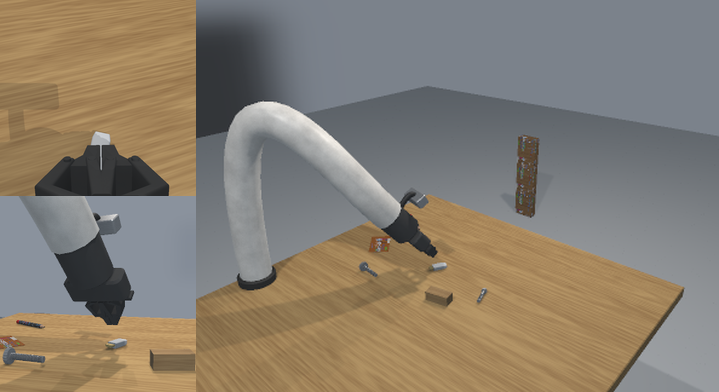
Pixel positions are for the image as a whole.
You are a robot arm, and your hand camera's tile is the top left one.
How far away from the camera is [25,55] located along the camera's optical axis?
0.244 meters

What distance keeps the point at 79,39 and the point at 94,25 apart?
0.118 feet

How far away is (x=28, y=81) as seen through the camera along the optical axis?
22.6 centimetres

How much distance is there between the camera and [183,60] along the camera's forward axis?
25.4 centimetres

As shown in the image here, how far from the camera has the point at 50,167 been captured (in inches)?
7.12

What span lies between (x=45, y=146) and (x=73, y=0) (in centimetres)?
23.4

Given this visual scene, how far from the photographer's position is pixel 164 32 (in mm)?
279

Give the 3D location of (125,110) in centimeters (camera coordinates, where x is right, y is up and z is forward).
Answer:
(3.2, -1.4, 21.5)

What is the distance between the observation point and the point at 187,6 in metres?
0.310

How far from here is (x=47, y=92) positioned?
22.0cm

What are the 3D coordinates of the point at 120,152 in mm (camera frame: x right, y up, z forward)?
(23, -55, 192)

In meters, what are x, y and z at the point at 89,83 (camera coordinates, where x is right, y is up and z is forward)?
(-0.011, 0.017, 0.229)

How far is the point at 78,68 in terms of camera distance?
9.41 inches

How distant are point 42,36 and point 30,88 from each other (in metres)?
0.084

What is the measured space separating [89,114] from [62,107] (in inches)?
1.25

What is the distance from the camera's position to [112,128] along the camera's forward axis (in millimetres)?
203

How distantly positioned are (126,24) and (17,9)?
6.55 inches
